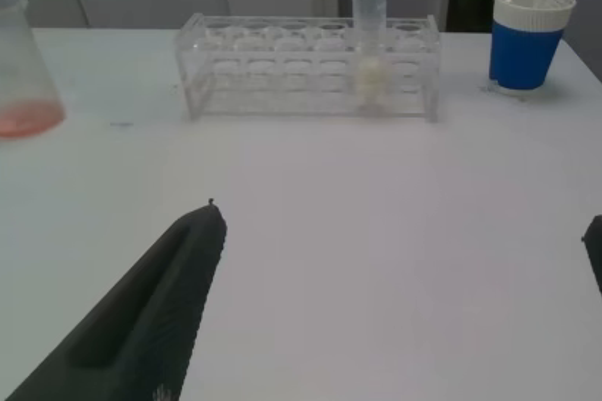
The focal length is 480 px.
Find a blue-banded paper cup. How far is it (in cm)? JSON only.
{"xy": [533, 9], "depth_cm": 43.7}
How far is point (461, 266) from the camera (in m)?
0.314
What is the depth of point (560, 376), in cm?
25.3
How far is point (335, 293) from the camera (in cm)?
29.6
